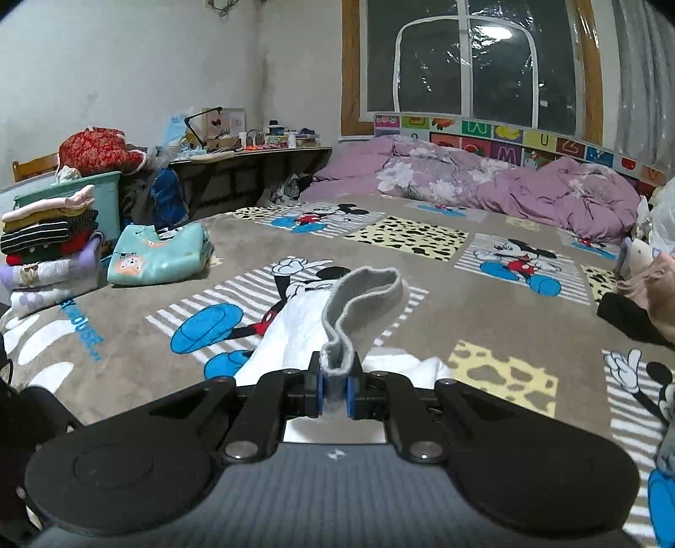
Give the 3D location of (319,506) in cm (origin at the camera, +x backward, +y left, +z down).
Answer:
(-4.2, 0.2, 3.6)

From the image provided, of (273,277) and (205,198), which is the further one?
(205,198)

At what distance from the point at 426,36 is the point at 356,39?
467 mm

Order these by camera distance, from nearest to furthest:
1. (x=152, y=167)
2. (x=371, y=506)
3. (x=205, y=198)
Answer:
1. (x=371, y=506)
2. (x=152, y=167)
3. (x=205, y=198)

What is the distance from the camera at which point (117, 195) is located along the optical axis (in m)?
1.056

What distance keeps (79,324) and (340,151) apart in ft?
6.023

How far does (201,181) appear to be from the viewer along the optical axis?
137.6cm

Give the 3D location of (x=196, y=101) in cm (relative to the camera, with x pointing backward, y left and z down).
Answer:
(-160.1, 86.9, -116.2)

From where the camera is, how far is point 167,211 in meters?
1.268

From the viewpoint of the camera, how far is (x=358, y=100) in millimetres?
1715

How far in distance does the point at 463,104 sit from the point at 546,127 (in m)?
0.467

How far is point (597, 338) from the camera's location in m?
0.361

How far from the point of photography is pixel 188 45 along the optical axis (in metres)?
1.395

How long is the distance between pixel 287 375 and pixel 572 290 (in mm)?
652

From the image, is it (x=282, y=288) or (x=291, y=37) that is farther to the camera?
(x=291, y=37)

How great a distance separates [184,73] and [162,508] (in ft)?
7.079

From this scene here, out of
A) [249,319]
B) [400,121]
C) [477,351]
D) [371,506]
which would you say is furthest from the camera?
[400,121]

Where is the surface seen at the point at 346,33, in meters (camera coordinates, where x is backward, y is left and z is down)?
(-1.529, -0.081, -1.602)

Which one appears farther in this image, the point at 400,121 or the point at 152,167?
the point at 400,121

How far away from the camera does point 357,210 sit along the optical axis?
41.31 inches

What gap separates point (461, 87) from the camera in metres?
1.342

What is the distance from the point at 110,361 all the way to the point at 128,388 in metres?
0.066

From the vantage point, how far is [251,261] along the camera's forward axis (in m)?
0.625
